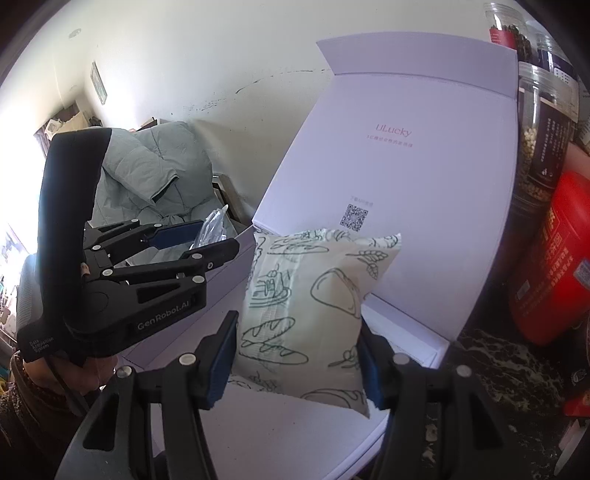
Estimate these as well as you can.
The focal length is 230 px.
Pixel (455, 163) and pixel (286, 277): which is further from the camera?
Answer: The more distant is pixel (455, 163).
Work out how far the tray at (258, 443) is from the camera's viewpoint. Round it.
Answer: Approximately 14 centimetres.
Is pixel (299, 94) further back in the scene than the printed snack pouch at (306, 314)? Yes or no?
Answer: yes
between pixel (428, 307) and pixel (264, 386) which is further from camera
Answer: Pixel (428, 307) is more distant.
